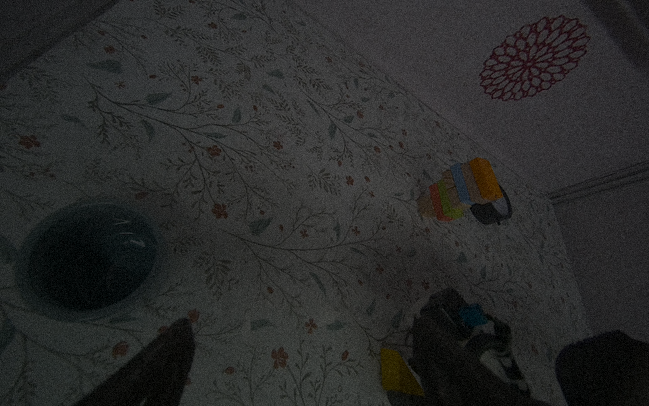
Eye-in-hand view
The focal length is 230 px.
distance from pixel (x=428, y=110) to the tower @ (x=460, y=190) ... 12 in.
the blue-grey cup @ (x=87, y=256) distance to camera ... 8 in.
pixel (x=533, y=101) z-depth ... 22 in.
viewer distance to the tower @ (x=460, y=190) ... 14 in.
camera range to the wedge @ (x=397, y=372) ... 10 in.
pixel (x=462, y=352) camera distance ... 3 in.
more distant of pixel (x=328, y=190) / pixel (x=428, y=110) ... Pixel (x=428, y=110).
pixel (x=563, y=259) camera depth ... 24 in.
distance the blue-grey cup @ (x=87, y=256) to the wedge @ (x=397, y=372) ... 13 in.
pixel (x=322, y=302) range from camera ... 11 in.
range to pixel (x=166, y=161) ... 10 in.
